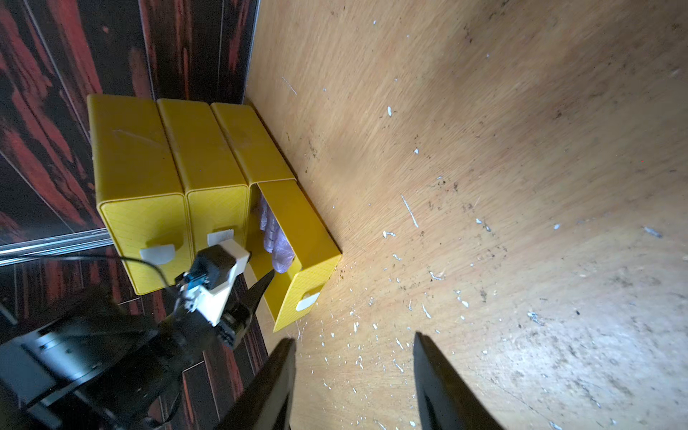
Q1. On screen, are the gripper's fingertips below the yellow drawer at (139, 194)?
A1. yes

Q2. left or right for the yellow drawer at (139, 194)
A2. left

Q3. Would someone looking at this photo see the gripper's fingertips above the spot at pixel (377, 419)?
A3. yes

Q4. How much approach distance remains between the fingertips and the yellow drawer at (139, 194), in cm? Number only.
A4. 17.9

